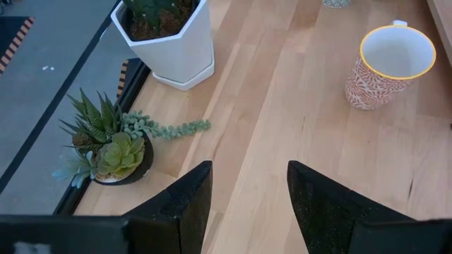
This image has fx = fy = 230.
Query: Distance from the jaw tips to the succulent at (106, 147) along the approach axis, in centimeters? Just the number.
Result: 18.6
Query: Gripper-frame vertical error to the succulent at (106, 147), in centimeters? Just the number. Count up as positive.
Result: -7.4
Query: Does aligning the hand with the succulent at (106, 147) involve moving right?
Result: no
